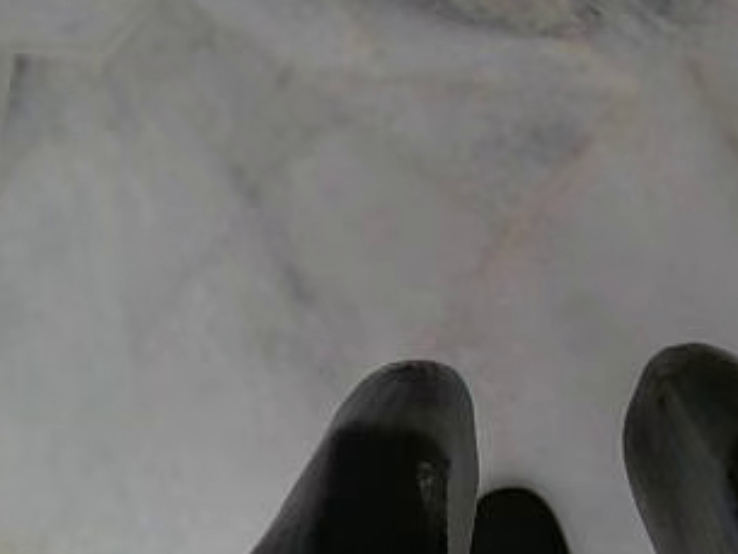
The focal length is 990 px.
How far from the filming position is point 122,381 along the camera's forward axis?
71.9cm

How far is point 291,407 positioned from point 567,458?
0.642 ft

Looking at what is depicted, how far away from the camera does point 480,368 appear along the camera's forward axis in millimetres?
686

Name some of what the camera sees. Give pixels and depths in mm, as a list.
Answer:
- marble tile floor [64, 182]: 752 mm

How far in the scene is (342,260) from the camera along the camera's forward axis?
2.343ft

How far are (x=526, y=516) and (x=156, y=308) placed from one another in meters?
0.300

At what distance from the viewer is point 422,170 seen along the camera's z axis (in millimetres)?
719

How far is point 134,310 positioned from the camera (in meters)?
0.727

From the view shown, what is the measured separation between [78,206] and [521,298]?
328 millimetres

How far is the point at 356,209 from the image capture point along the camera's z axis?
720mm

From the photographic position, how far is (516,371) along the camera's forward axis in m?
0.683

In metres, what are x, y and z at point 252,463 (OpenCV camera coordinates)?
(-0.079, 0.131, 0.695)

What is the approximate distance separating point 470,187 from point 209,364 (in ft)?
0.736

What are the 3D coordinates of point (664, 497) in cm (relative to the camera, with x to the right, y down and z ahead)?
(2.7, 2.0, 8.6)

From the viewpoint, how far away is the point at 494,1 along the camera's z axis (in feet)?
2.421
